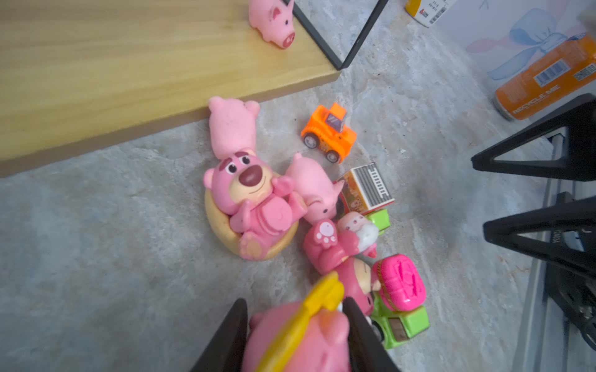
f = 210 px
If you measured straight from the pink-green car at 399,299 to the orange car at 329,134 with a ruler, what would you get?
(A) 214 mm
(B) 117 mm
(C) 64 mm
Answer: (B) 117 mm
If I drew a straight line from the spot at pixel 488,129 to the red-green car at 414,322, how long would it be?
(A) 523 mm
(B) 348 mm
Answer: (B) 348 mm
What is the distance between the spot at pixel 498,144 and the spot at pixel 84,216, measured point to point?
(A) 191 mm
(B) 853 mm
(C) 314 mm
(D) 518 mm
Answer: (C) 314 mm
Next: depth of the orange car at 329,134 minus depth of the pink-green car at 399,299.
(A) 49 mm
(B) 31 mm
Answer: (A) 49 mm
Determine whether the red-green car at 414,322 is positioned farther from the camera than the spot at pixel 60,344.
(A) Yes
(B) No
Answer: (A) Yes
